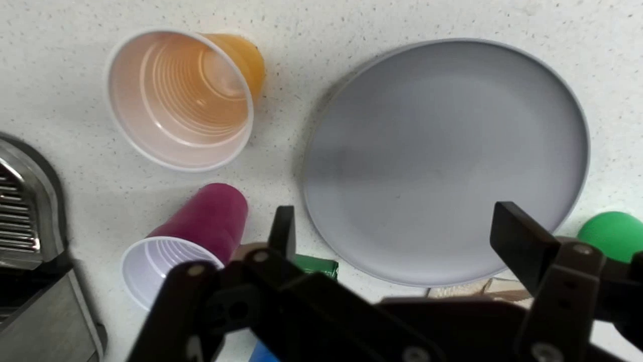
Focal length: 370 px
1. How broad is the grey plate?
26.9 centimetres
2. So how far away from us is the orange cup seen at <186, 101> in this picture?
28.3 centimetres
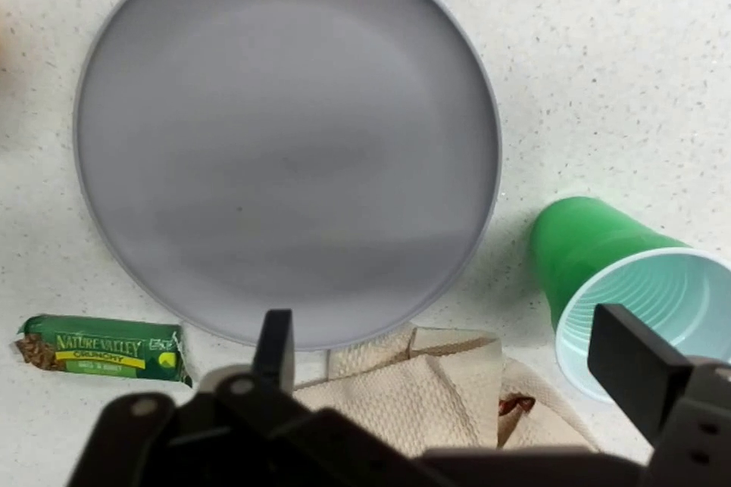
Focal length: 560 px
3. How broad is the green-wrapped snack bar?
4.2 centimetres
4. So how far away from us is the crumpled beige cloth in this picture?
41.1 centimetres
